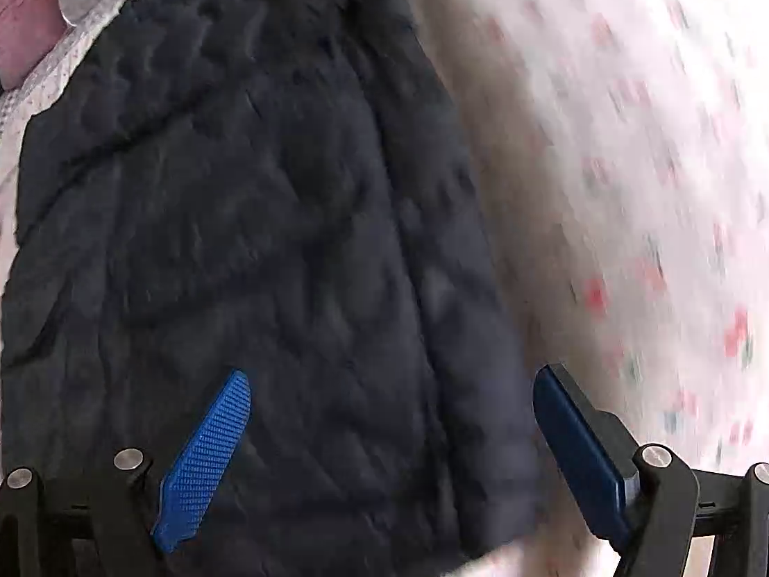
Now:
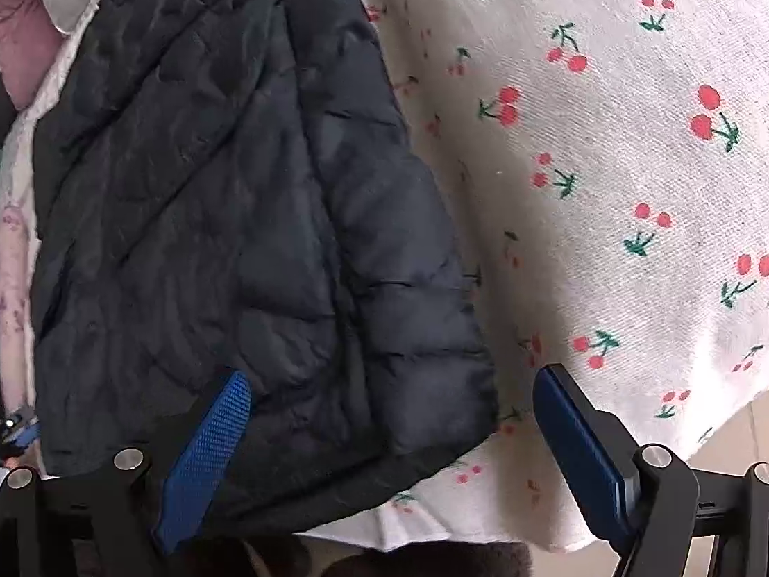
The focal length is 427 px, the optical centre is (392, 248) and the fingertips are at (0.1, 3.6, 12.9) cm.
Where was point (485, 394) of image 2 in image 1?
[540, 510]
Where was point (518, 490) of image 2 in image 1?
[542, 571]
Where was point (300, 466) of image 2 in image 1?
[371, 556]
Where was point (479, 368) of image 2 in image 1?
[541, 498]
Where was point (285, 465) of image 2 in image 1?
[351, 554]
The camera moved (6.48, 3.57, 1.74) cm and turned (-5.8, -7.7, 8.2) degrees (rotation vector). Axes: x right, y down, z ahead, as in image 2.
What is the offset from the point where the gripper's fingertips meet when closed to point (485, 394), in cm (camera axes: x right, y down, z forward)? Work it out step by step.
In image 1: (540, 510)
Lens distortion: too large to triangulate
Depth by eye ~ 12.9 cm
Right of the camera ~ 3.0 cm
Down from the camera ~ 4.7 cm
From the fingertips = (right, down, depth) - fingertips = (3.0, 4.7, 12.9) - (0.1, 3.6, 12.9) = (2.9, 1.1, 0.0) cm
Is that point where the fingertips would close? maybe
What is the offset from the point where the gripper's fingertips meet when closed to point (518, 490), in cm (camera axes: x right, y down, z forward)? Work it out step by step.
In image 1: (542, 571)
Lens distortion: too large to triangulate
Depth by eye ~ 13.6 cm
Right of the camera ~ 4.7 cm
Down from the camera ~ 9.0 cm
From the fingertips = (right, down, depth) - fingertips = (4.7, 9.0, 13.6) - (0.1, 3.6, 12.9) = (4.6, 5.4, 0.7) cm
Is that point where the fingertips would close? no
